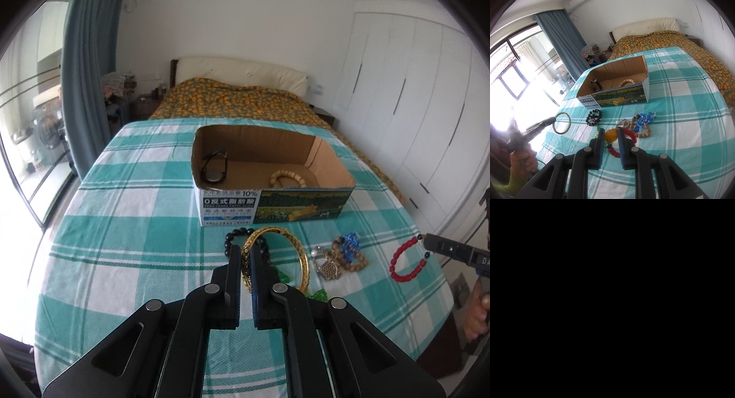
Looking at this photo, what's the depth of the metal charm at column 327, row 268? The camera is 259mm from the metal charm at column 327, row 268.
I'd like to know which is nearer the camera: the orange patterned cover at column 239, row 101 or the open cardboard box at column 275, row 205. I'd say the open cardboard box.
What's the distance to the watch at column 214, row 168 from the camera position? Estimated at 412mm.
What's the range from the camera to pixel column 206, row 106? About 1662mm from the camera.
How far is pixel column 345, row 67 from me, looking through this camera? Pixel column 345, row 67 sits about 1981mm away.
Quick sanity check: pixel column 215, row 104 more than 4000mm out from the camera? Return a boolean. false
what depth is pixel column 256, row 333 at Its depth is about 192mm.
Would pixel column 185, row 122 be more than 300mm from the camera in this shot? Return a boolean. true
